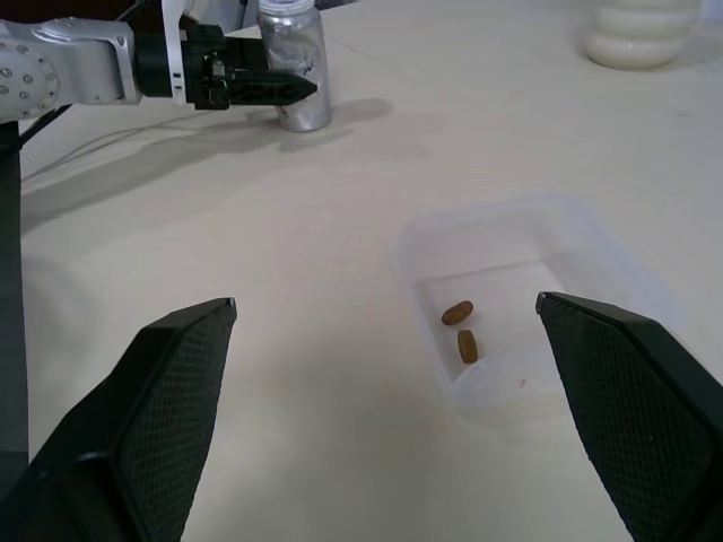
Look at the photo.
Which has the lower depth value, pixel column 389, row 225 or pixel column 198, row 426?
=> Pixel column 198, row 426.
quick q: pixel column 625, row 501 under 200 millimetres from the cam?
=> Yes.
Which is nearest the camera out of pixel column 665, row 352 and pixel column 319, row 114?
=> Pixel column 665, row 352.
